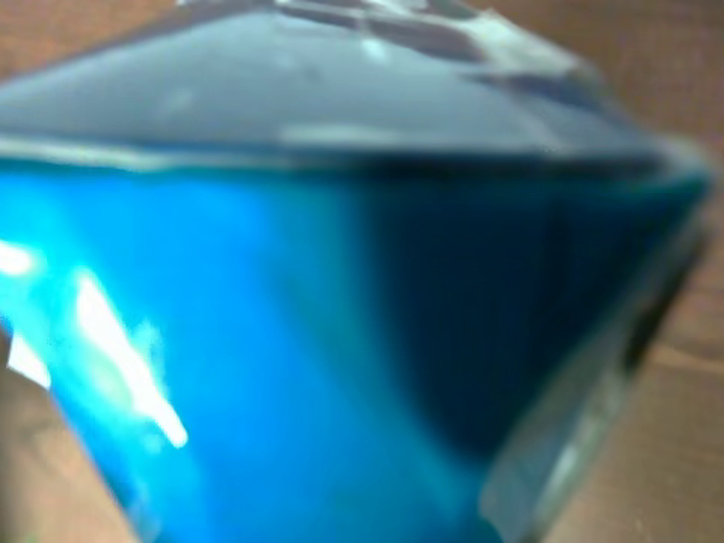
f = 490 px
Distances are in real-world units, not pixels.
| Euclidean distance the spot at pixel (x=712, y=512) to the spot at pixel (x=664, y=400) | 3 inches. |
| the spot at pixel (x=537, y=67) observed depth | 12 inches. |
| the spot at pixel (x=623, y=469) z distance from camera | 12 inches. |
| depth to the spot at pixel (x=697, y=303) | 11 inches. |
